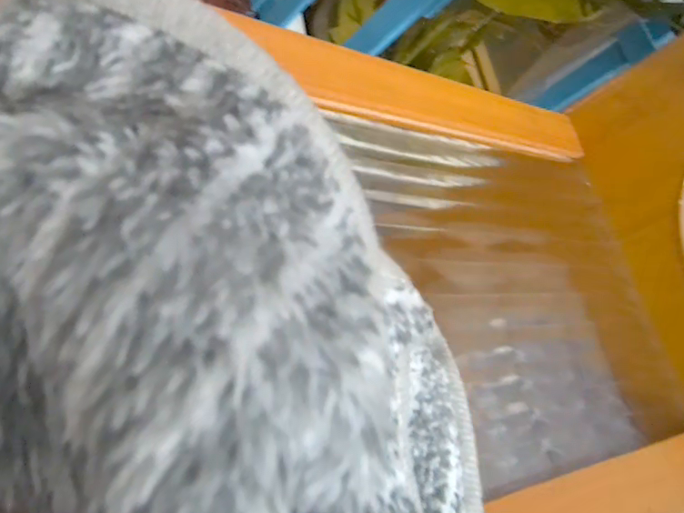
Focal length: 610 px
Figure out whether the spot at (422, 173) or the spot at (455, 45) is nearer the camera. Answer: The spot at (422, 173)
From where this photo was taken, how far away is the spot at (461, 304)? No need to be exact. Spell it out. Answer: One hundred eighty-nine millimetres
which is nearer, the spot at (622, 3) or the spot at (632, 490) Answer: The spot at (632, 490)
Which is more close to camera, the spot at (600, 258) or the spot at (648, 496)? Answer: The spot at (648, 496)
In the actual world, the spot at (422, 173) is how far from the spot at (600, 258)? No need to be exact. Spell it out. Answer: One hundred two millimetres
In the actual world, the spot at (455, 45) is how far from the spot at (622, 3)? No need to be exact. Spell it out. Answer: One hundred one millimetres
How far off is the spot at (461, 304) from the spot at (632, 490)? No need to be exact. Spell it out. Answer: Seventy-one millimetres
